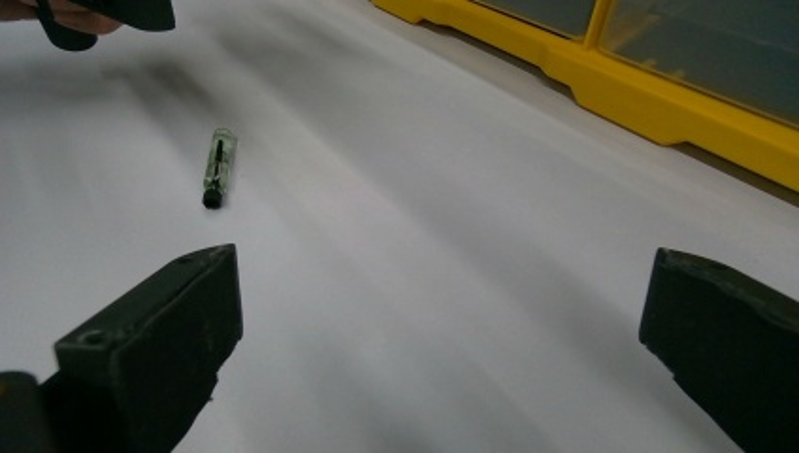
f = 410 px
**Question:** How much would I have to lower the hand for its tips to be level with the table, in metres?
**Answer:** Around 0.047 m.

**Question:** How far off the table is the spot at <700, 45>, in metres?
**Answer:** Around 0.043 m.

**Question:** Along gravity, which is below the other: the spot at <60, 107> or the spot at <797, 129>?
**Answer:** The spot at <60, 107>.

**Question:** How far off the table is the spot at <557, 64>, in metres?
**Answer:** Around 0.017 m.

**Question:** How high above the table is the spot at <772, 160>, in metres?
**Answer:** Around 0.015 m.

